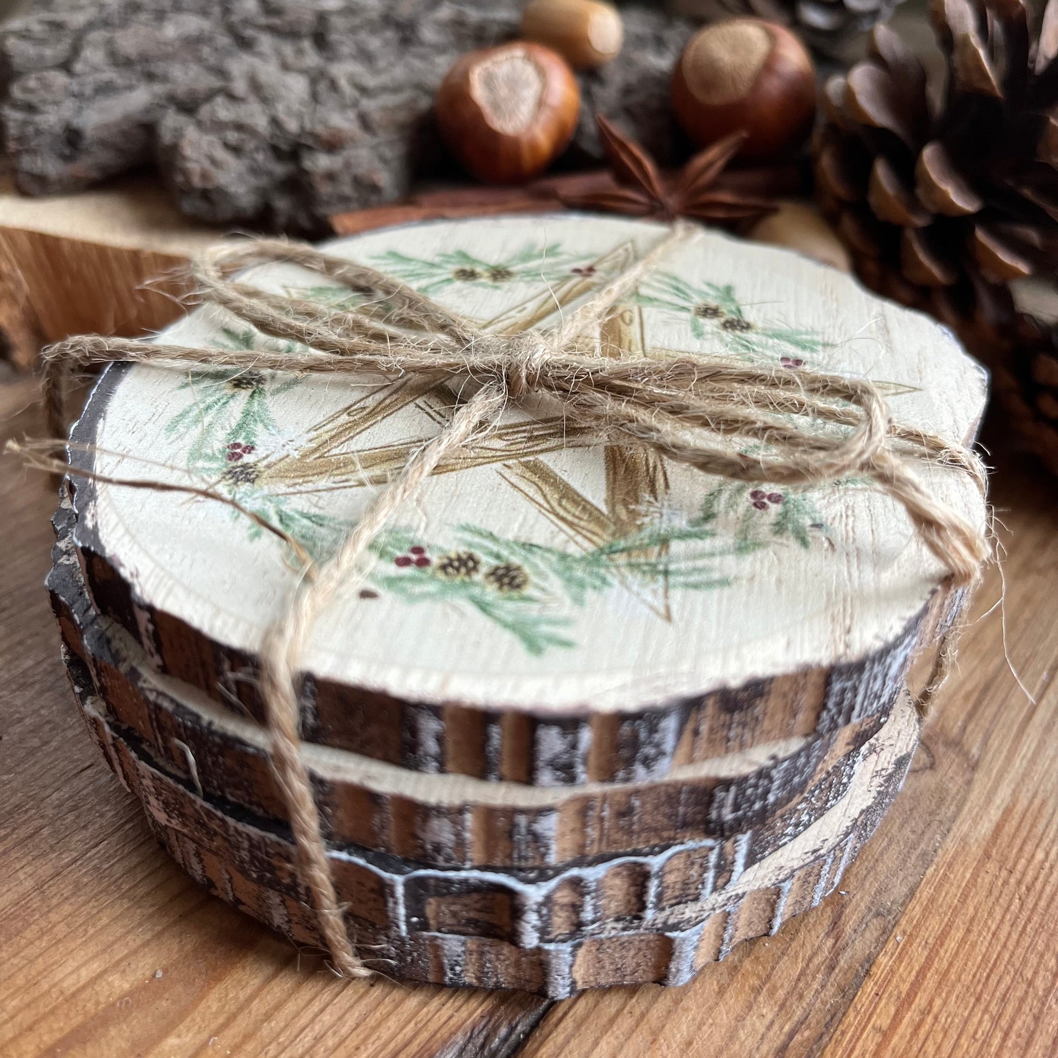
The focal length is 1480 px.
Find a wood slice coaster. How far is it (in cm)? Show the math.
Pixel: (531, 525)
Opposite edges: (80, 525), (982, 518)
Apparent size = √((982 − 80)² + (525 − 518)²) = 902 px
True size ≈ 8.4 cm
Depth = focal length × true size ÷ apparent size = 1480 × 8.4 ÷ 902 = 13.8 cm
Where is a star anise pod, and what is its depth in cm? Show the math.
Pixel: (672, 188)
Opposite edges: (564, 195), (773, 203)
Apparent size = √((773 − 564)² + (203 − 195)²) = 209 px
True size ≈ 3.3 cm
Depth = focal length × true size ÷ apparent size = 1480 × 3.3 ÷ 209 = 23.4 cm
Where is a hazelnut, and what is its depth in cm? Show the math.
Pixel: (508, 111)
Opposite edges: (452, 151), (568, 67)
Apparent size = √((568 − 452)² + (151 − 67)²) = 143 px
True size ≈ 2.2 cm
Depth = focal length × true size ÷ apparent size = 1480 × 2.2 ÷ 143 = 22.8 cm
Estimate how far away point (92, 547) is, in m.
0.138
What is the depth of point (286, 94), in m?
0.224
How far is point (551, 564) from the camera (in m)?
0.137
